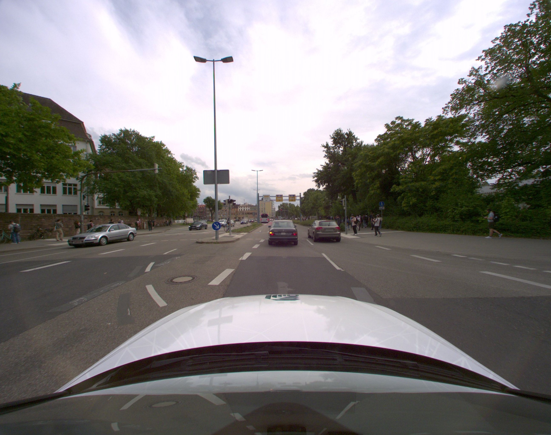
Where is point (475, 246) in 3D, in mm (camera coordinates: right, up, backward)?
(9784, -1465, -10286)

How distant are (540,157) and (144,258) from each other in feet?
79.5

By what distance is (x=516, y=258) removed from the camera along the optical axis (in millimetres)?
7615

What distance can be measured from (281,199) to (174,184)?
2426cm

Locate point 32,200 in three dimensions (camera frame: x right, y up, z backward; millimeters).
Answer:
(-37020, 2359, -30920)

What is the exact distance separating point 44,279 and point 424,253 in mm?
12941

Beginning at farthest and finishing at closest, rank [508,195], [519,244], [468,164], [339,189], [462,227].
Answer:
[339,189], [468,164], [508,195], [462,227], [519,244]

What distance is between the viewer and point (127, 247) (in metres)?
11.3

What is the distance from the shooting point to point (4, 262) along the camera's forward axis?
8.22 m

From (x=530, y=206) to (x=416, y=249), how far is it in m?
12.4

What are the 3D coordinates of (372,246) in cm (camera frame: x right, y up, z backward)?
(505, -160, -1112)

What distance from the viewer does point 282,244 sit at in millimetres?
11984

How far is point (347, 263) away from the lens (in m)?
6.82

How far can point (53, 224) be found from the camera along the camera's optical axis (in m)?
17.2

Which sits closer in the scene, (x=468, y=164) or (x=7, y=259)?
(x=7, y=259)

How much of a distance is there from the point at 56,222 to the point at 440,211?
108 ft

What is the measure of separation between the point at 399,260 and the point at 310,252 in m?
3.40

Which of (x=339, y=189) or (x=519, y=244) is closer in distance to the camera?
(x=519, y=244)

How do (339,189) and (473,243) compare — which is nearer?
(473,243)

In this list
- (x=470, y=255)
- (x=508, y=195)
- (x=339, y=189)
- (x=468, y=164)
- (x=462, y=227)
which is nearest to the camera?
(x=470, y=255)

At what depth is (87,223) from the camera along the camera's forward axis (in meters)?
20.2

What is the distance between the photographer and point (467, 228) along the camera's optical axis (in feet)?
46.9

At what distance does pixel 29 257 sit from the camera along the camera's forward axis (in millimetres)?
9293
